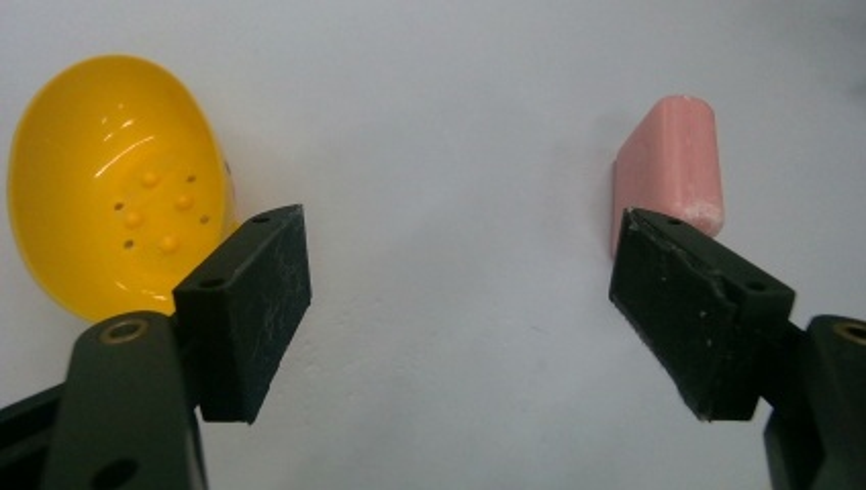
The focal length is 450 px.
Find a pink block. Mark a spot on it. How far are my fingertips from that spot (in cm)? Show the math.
Where the fingertips would meet: at (472, 253), depth ~ 11.2 cm
Pink block: at (672, 162), depth ~ 19.7 cm
Forward = object depth - fingertip depth = 19.7 - 11.2 = 8.5 cm
Right of the fingertips ~ 9.7 cm
Down from the fingertips ~ -3.9 cm
Straight-line distance = sqrt(forward**2 + right**2 + down**2) = sqrt(8.5**2 + 9.7**2 + (-3.9)**2) = 13.5 cm
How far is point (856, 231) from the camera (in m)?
0.254
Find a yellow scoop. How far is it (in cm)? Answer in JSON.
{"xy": [117, 184], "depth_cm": 19.9}
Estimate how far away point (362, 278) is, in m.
0.215
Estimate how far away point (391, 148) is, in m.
0.250
